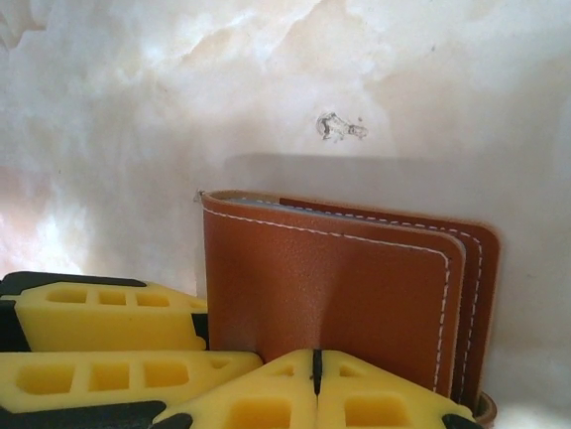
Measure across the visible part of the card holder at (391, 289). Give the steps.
True size ~ 7.4 cm
Edges: (207, 275), (489, 319)
Size in the image = sqrt((489 - 207)**2 + (319 - 275)**2) = 285 px
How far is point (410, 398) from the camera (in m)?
0.07
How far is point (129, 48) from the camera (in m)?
0.13
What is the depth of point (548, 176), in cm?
7.8
